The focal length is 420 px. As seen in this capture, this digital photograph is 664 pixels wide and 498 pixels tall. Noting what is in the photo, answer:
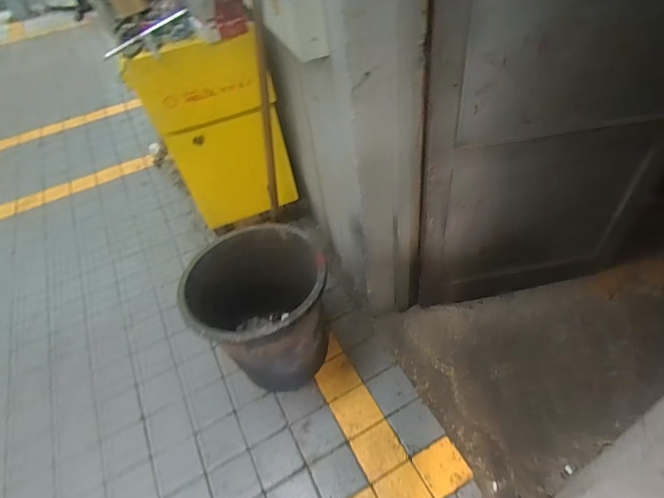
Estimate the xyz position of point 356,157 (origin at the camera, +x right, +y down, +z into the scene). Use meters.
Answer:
(0.070, -0.258, 1.167)

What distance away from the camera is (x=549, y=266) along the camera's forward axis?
167.6cm

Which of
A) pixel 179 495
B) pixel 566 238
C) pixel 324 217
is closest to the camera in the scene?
pixel 179 495

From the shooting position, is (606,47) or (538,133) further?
(538,133)

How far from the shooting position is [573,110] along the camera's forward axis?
1.164 meters

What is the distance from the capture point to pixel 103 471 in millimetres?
1472

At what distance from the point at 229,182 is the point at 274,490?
1.273 meters

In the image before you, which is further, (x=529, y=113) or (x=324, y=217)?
(x=324, y=217)

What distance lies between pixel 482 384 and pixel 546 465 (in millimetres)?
310

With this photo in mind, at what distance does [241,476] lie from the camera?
55.05 inches

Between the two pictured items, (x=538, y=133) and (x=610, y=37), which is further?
(x=538, y=133)

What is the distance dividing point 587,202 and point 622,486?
122.0 cm

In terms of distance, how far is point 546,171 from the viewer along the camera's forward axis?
139.1cm

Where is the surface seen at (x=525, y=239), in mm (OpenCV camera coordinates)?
(766, -36, 1596)

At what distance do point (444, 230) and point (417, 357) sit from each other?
523mm

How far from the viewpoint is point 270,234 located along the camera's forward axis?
1.447m

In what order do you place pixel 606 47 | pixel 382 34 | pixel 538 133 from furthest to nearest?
pixel 538 133 → pixel 606 47 → pixel 382 34

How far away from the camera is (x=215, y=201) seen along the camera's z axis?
6.391 feet

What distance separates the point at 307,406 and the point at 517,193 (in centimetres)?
107.4

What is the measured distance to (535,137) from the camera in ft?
3.959

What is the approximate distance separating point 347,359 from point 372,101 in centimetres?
100.4

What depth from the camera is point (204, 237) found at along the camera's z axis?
2.222 metres

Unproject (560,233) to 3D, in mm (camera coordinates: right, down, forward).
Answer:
(910, -62, 1595)
